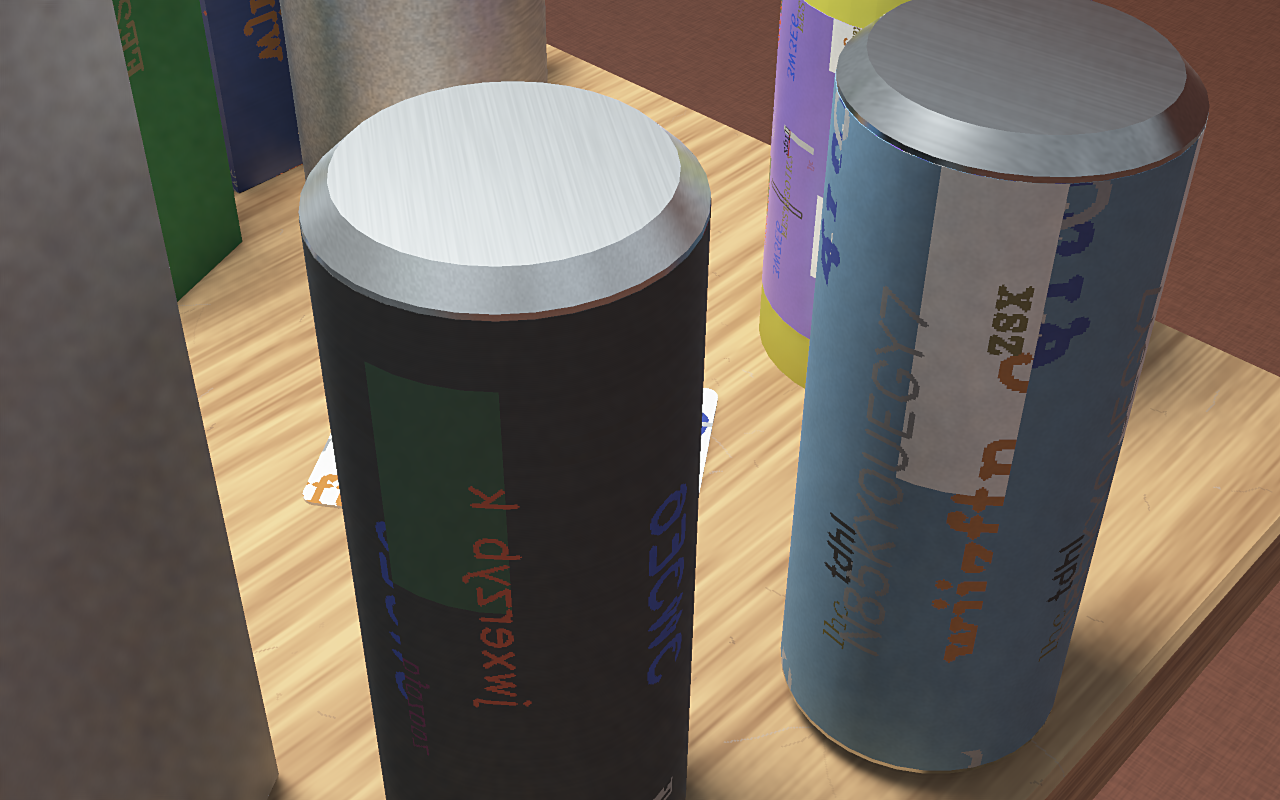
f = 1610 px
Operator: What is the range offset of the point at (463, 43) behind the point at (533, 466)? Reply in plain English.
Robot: About 18.9 centimeters.
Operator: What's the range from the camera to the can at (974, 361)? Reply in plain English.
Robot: 23.2 centimeters.
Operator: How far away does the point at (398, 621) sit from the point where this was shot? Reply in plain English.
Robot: The depth is 22.9 centimeters.
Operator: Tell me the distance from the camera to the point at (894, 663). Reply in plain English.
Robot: Around 27.6 centimeters.
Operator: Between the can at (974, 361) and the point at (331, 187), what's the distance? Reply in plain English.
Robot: 9.5 centimeters or so.
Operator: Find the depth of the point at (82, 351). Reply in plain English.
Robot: About 20.3 centimeters from the camera.
